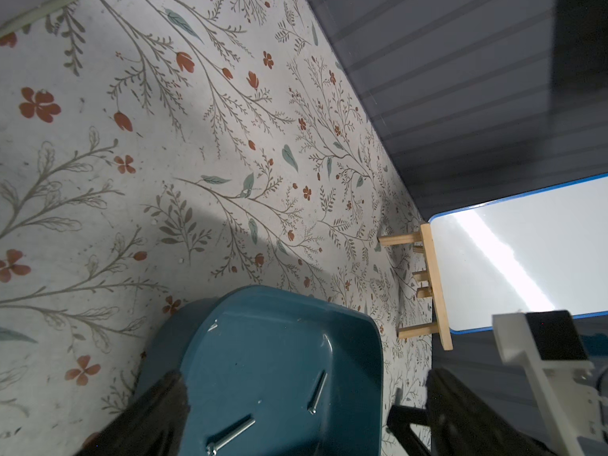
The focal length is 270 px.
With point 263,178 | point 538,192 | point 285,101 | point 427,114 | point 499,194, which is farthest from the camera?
point 499,194

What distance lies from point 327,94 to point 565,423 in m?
0.386

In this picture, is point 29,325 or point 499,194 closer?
point 29,325

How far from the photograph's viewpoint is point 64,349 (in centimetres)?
13.6

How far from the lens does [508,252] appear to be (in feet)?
1.403

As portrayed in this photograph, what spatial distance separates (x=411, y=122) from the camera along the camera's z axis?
1.764 ft

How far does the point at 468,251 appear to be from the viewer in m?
0.440

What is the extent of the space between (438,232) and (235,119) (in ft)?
1.187

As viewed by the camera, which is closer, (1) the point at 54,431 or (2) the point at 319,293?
(1) the point at 54,431

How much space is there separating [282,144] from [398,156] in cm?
41.2

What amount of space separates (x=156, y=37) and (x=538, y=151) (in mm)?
657

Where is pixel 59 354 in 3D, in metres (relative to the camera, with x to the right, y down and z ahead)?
(-0.126, 0.061, 0.135)

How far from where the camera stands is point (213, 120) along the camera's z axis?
22.5cm

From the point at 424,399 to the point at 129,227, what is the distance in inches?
26.14

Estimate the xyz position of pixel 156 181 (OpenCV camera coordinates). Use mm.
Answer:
(-101, -30, 182)

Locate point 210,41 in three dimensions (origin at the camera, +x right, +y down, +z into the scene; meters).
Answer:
(-0.080, -0.150, 0.231)

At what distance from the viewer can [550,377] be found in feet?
0.572

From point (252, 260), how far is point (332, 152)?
205mm

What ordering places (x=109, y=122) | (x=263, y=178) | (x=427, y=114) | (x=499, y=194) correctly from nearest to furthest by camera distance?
(x=109, y=122)
(x=263, y=178)
(x=427, y=114)
(x=499, y=194)

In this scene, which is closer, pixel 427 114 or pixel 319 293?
pixel 319 293

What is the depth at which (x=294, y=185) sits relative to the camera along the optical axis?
11.94 inches

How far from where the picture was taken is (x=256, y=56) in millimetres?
273

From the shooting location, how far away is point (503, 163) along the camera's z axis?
567 millimetres
